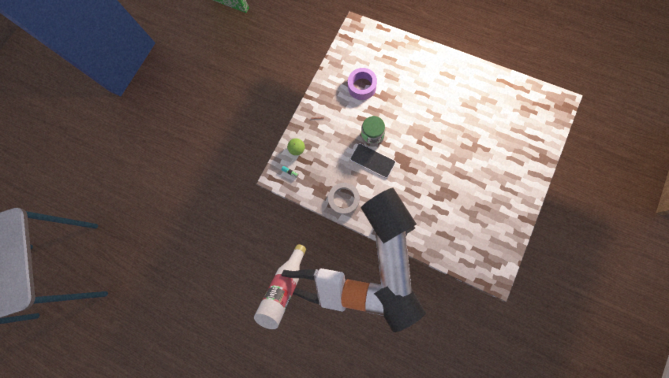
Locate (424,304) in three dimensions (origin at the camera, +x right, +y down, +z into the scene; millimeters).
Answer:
(445, 574, 1740)

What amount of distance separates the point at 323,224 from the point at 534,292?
1095mm

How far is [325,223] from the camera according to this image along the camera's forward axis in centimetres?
186.7

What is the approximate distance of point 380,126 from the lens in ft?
3.991

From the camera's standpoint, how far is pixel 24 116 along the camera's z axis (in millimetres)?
2145

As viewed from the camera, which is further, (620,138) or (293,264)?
(620,138)

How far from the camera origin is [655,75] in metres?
1.926

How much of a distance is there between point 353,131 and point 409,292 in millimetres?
705

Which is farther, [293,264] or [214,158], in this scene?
[214,158]

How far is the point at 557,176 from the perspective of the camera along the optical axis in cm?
183.8

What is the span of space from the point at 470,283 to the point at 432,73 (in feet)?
2.590

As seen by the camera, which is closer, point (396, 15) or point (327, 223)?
point (327, 223)

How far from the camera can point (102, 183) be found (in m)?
2.008

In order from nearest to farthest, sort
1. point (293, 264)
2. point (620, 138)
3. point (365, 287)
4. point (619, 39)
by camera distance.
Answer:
point (365, 287)
point (293, 264)
point (620, 138)
point (619, 39)

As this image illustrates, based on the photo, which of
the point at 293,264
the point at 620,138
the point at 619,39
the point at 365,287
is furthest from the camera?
the point at 619,39

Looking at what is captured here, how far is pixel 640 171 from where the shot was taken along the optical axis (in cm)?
181.4

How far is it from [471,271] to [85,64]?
2104 millimetres

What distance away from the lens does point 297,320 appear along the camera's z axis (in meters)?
1.764

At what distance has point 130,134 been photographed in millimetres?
2068

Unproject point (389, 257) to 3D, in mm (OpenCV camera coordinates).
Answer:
(120, 152, 769)

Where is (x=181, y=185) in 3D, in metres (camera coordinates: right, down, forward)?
(-0.860, -0.020, 1.972)

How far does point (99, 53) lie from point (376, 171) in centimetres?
168.2

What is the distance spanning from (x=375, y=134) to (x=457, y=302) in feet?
3.367
